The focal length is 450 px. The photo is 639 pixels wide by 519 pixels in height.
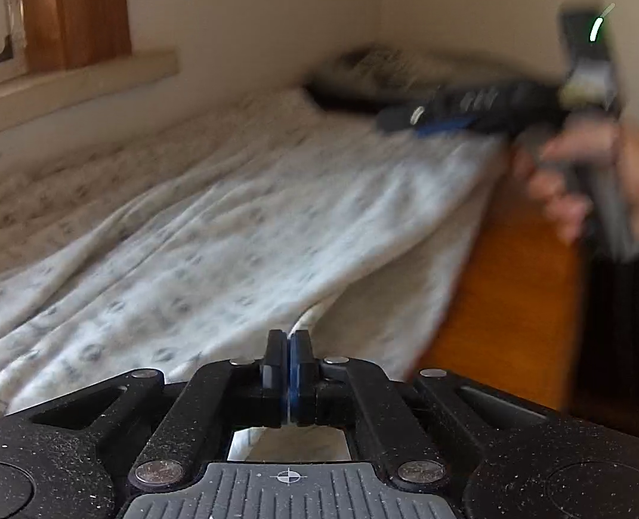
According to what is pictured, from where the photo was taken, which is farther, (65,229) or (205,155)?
(205,155)

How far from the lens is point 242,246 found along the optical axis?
276 millimetres

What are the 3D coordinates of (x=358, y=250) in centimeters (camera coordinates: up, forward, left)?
(0.5, 26.6, -2.3)

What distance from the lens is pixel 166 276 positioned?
9.60 inches

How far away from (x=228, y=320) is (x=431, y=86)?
0.48m

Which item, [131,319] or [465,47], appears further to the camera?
[465,47]

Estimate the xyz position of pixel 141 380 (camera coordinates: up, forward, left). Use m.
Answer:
(-0.027, 0.089, 0.039)

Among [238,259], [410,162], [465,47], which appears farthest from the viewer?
[465,47]

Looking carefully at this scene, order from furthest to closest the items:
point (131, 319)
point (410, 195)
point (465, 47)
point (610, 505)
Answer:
1. point (465, 47)
2. point (410, 195)
3. point (131, 319)
4. point (610, 505)

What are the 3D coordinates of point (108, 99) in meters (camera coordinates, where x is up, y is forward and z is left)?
(0.162, 0.392, 0.214)

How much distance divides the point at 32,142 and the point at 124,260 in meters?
0.20

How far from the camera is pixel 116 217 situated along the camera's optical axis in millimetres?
293

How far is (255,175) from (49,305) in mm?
209

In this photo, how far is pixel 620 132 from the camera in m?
0.27

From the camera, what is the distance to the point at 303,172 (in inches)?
15.52

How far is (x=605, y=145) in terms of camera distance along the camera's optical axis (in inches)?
10.57

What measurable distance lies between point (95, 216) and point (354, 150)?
0.26 metres

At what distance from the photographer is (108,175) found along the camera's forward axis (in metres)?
0.36

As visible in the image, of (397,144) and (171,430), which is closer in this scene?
(171,430)

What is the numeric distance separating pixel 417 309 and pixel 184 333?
0.12 metres

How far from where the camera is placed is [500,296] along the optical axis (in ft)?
0.83

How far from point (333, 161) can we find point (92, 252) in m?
0.24

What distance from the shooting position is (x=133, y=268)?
0.25m
